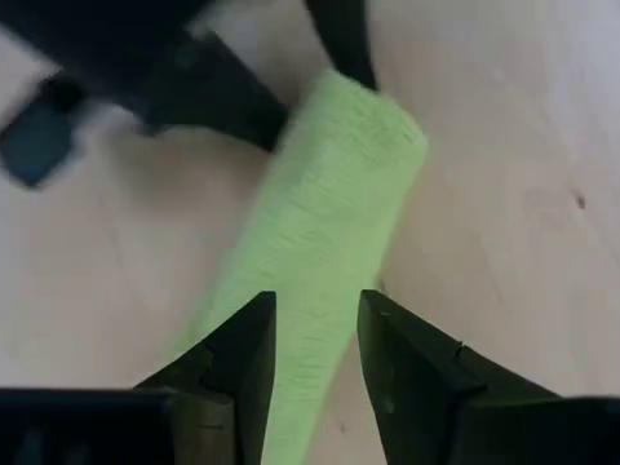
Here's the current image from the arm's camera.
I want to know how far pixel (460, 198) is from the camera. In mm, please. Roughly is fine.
172
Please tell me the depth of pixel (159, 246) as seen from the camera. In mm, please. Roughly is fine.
175
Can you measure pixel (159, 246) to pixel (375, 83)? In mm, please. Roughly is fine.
109
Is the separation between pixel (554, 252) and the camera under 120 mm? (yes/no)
No.
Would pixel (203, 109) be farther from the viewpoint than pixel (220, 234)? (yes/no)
No.
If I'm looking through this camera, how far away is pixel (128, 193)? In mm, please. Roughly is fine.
178
